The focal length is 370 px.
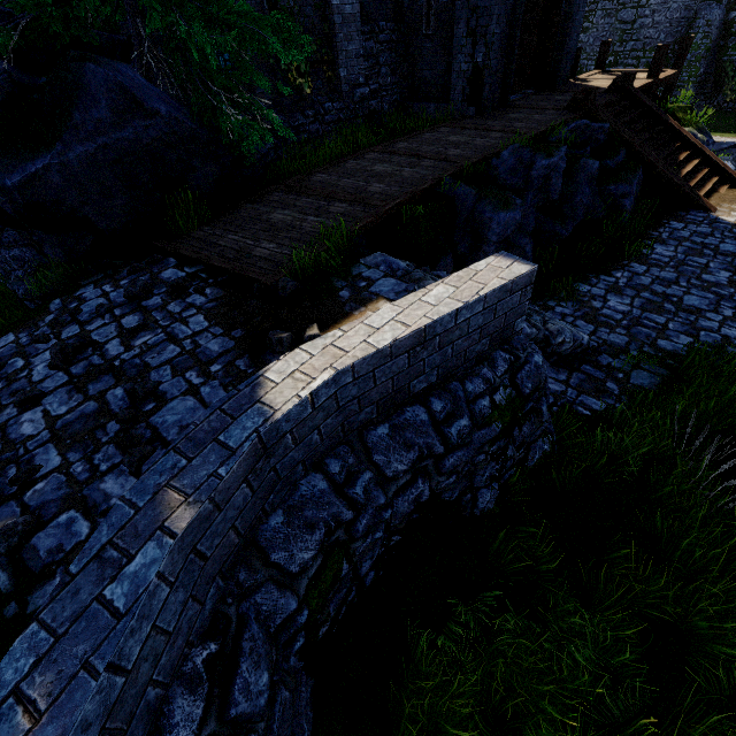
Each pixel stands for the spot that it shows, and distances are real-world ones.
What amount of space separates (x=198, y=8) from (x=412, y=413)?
6196 millimetres

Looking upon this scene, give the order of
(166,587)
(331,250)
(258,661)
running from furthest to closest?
(331,250), (258,661), (166,587)

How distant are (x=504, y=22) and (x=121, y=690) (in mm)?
15114

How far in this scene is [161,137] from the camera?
5.38 metres

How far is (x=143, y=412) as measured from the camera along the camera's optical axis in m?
3.36

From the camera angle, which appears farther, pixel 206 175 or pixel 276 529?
pixel 206 175

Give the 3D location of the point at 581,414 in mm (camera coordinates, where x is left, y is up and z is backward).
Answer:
(-3109, -679, -5363)

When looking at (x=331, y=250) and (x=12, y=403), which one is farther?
(x=331, y=250)

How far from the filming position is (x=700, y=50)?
25203 millimetres

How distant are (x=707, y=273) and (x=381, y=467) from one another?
29.0ft

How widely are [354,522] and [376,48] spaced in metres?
13.6

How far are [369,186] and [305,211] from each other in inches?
60.9

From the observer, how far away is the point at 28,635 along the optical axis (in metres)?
1.59

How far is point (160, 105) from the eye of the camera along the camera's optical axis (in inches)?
207

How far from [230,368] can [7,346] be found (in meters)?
3.15

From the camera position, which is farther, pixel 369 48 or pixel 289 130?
pixel 369 48

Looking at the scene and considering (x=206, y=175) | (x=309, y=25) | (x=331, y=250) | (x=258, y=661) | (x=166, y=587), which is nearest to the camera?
(x=166, y=587)

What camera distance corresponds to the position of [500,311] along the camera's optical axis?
3.53m

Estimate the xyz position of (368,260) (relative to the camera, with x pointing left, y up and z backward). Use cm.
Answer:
(-1, 153, -524)

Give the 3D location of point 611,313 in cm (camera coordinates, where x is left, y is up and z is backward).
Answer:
(-463, 104, -701)

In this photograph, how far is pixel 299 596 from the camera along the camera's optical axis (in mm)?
2666

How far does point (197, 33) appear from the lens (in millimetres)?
4633

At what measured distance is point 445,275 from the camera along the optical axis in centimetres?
611
